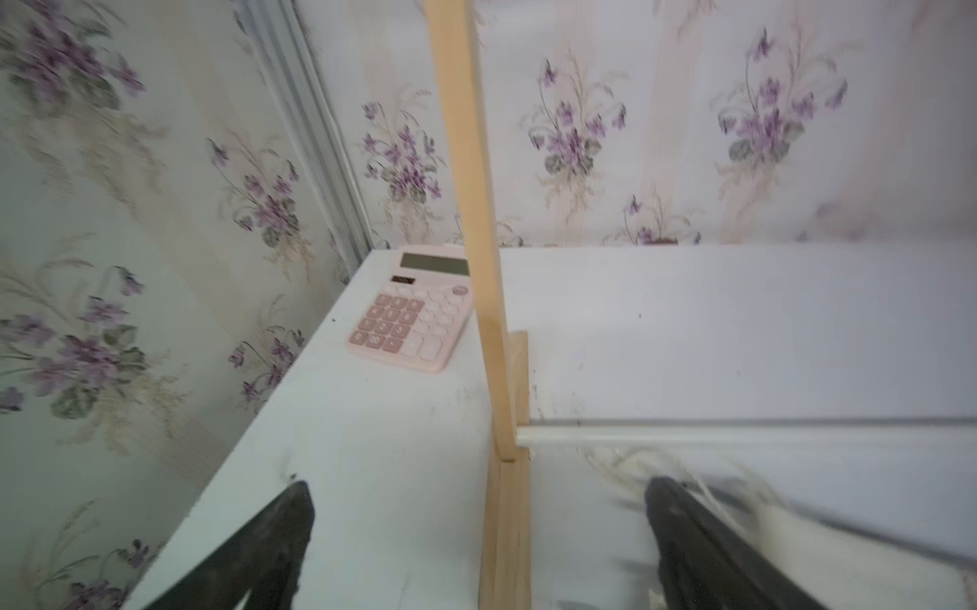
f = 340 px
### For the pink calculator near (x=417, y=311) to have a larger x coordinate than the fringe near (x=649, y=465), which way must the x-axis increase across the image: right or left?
Left.

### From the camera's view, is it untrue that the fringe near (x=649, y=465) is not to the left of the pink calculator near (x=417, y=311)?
No.

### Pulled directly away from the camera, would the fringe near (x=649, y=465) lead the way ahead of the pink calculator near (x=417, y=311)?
No.

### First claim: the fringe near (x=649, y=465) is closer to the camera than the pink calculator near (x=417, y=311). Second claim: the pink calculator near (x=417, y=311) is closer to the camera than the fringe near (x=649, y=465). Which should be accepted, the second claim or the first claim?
The first claim.

